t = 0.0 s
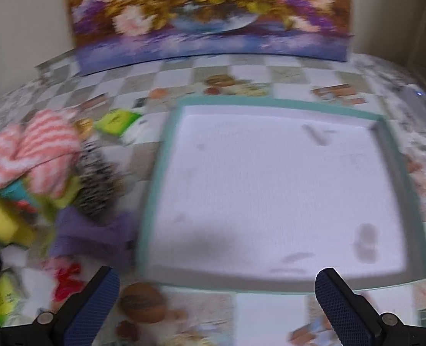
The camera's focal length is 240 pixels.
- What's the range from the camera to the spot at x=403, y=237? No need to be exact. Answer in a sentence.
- It's 20 centimeters away.
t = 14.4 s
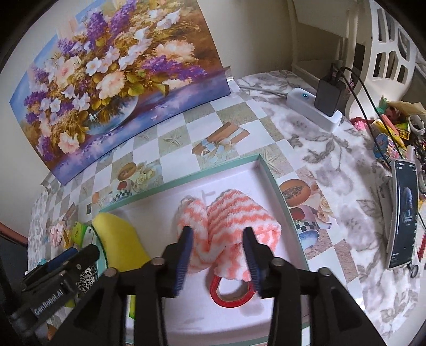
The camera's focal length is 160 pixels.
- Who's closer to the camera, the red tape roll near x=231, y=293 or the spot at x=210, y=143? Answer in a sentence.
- It's the red tape roll near x=231, y=293.
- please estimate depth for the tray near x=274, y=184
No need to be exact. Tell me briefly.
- 20 centimeters.
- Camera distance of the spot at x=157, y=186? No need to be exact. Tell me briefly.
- Roughly 23 centimeters from the viewpoint.
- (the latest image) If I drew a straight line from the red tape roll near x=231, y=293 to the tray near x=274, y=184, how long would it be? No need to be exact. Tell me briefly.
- Around 15 centimeters.
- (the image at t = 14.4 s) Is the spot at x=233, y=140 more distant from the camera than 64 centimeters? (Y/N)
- N
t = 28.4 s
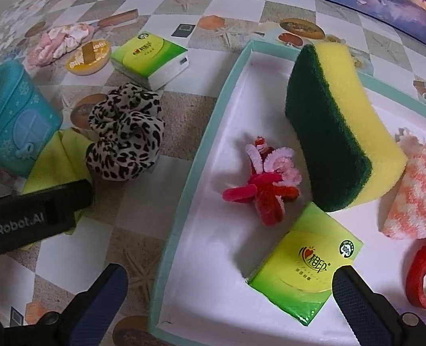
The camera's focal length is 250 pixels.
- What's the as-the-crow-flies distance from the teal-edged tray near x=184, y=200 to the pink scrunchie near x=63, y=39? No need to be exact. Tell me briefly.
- About 26 centimeters.
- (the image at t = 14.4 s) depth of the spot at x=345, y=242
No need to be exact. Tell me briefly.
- 16 centimeters, roughly.
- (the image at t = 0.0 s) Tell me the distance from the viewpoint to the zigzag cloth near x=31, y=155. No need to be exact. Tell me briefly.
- Somewhere near 17 centimeters.
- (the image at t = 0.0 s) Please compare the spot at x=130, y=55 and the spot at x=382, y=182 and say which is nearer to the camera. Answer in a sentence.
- The spot at x=382, y=182 sits closer.
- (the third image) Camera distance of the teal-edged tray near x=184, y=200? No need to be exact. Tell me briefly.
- Maybe 15 centimeters.
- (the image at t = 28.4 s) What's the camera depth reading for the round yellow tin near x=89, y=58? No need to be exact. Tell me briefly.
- 22 centimeters or so.
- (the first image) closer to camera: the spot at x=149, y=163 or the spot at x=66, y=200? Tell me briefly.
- The spot at x=66, y=200, it seems.
